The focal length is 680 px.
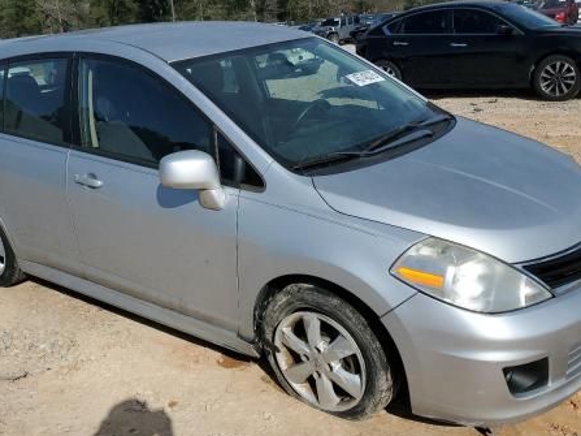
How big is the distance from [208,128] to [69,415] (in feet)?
5.22

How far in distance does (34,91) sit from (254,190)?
188 centimetres

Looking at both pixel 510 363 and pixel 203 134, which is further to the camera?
pixel 203 134

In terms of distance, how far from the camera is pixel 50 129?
401cm

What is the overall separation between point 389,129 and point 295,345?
4.05ft

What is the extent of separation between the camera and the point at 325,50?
425 centimetres

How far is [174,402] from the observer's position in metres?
3.43

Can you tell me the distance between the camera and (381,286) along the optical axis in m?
2.69

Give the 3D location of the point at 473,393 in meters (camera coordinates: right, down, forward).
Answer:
(0.71, 0.68, 2.66)

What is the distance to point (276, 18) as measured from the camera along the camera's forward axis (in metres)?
72.3

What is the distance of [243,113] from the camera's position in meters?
3.29

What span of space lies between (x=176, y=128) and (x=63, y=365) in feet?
5.11

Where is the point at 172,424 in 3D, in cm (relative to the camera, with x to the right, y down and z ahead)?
(-57, 99, 326)

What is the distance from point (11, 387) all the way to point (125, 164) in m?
1.38

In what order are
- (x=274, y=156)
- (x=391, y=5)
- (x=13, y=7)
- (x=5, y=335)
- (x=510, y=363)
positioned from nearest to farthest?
(x=510, y=363) → (x=274, y=156) → (x=5, y=335) → (x=13, y=7) → (x=391, y=5)

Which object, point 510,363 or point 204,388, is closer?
point 510,363

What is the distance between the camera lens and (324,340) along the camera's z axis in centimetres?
303

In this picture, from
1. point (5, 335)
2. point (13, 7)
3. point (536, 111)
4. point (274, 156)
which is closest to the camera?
point (274, 156)

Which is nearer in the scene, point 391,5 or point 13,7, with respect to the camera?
point 13,7

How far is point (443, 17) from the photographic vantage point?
10.9 metres

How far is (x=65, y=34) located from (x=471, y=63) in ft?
25.6

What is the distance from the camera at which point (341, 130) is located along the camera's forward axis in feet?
11.3

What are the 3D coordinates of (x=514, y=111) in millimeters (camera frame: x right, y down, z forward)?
(3155, -1504, 9688)
